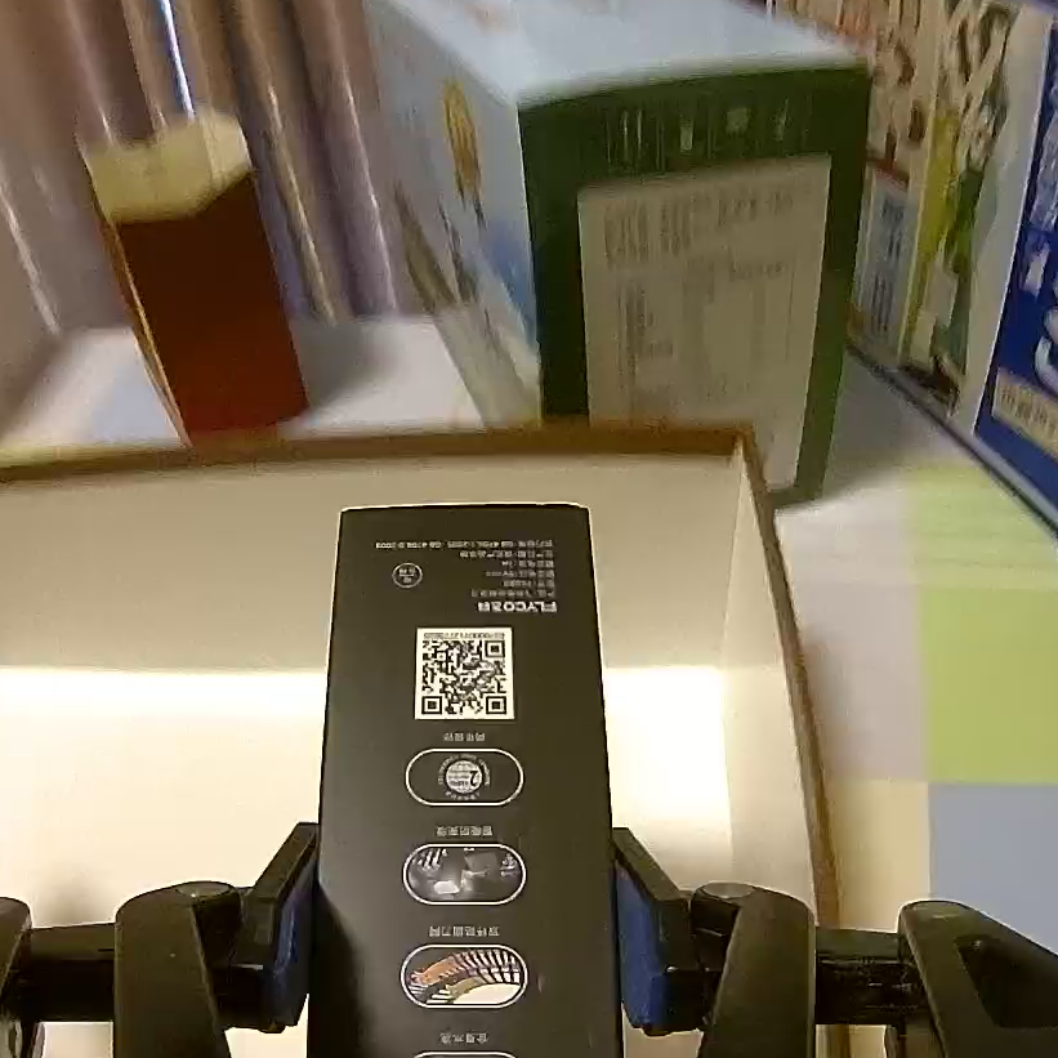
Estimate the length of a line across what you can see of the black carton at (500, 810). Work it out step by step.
Real size ~ 3.8 cm
Edges: (320, 810), (608, 810)
Size in the image = 608 - 320 = 288 px
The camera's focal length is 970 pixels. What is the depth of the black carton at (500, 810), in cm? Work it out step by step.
Depth = focal length * real size / size in the image = 970 * 3.8 / 288 = 12.8 cm
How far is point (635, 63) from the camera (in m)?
0.26
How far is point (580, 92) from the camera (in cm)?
25.1
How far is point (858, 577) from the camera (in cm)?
37.7
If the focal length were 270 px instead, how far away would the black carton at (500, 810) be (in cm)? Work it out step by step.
Depth = focal length * real size / size in the image = 270 * 3.8 / 288 = 3.6 cm
